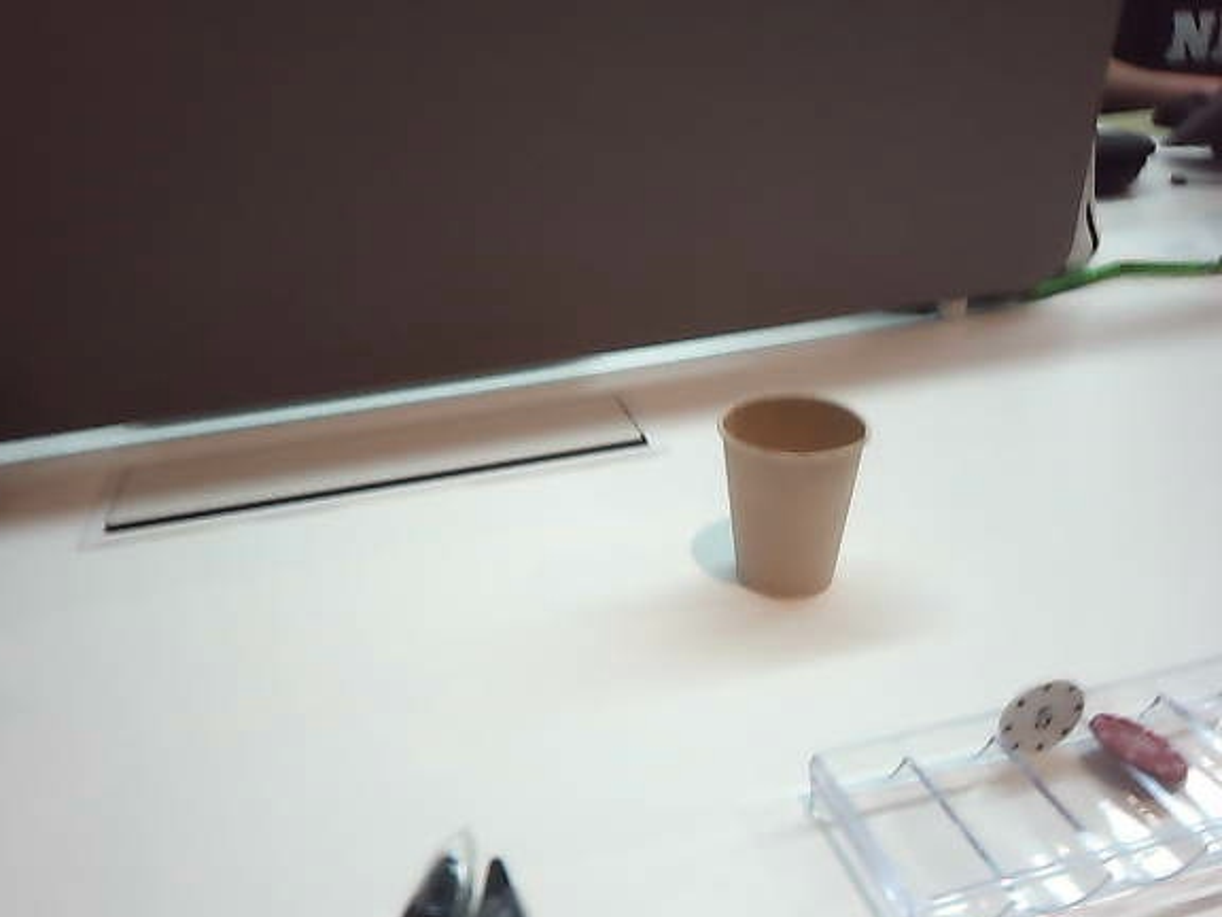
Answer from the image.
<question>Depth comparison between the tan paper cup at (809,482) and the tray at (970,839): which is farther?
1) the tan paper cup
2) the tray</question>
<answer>1</answer>
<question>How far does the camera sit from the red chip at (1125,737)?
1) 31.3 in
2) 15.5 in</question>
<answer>2</answer>
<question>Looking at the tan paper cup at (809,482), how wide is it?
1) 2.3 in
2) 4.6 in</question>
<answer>1</answer>
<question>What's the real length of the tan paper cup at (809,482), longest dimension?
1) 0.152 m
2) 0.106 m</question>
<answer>2</answer>
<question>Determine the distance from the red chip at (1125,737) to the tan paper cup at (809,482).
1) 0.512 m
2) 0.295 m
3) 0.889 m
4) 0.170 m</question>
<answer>4</answer>
